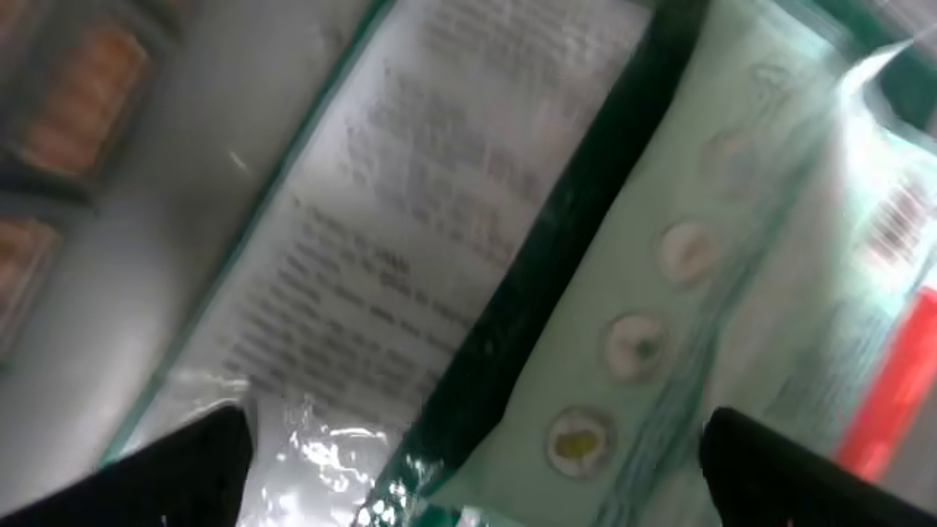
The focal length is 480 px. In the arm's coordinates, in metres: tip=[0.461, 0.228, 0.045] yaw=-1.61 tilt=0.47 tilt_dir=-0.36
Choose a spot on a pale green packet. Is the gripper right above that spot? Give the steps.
Pale green packet: pixel (690, 249)
Going straight down, the gripper lands at: (460, 416)
Gap right in the image ≈ 0.049 m
Gap up in the image ≈ 0.038 m
Image right, in the arm's axes = (cos(yaw), sin(yaw)) = (cos(-1.61), sin(-1.61)) = (-0.039, -0.999)
Image up, in the arm's axes = (-sin(yaw), cos(yaw)) = (0.999, -0.039)
Move = gap right × image right + gap up × image up = 0.049 × (-0.039, -0.999) + 0.038 × (0.999, -0.039) = (0.036, -0.050) m
Target = tip + move = (0.461, 0.228) + (0.036, -0.050) = (0.497, 0.178) m
Length of the move = √(0.036² + (-0.050)²) = 0.062 m
Lined up (within 0.02 m)? 0.062 ≥ 0.02, so no
